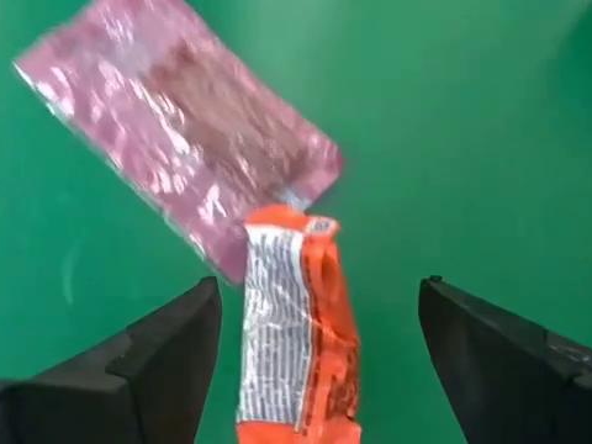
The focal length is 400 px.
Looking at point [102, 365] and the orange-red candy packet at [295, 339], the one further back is the orange-red candy packet at [295, 339].
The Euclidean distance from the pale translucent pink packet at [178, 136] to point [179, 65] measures 0.028 meters.
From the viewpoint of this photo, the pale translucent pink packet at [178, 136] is 0.144 meters away.
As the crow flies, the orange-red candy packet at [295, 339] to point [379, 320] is 0.039 meters.
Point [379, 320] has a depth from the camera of 0.146 meters.
